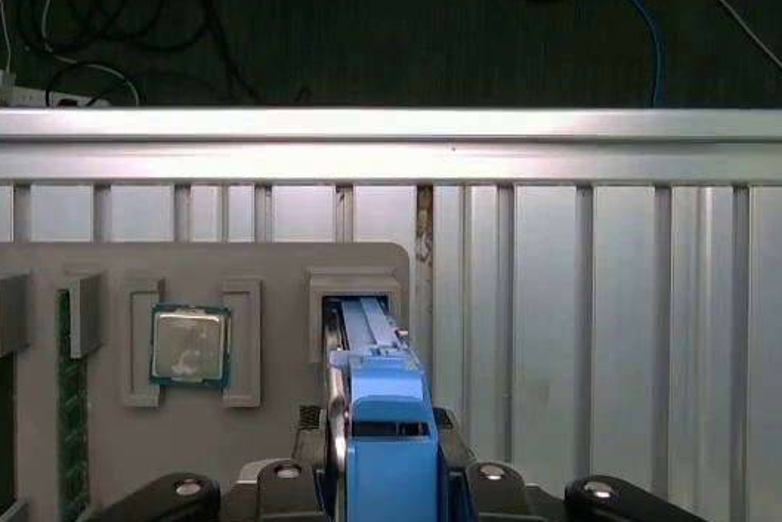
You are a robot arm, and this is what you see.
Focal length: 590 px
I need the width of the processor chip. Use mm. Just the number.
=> 36
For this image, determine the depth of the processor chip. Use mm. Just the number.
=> 268
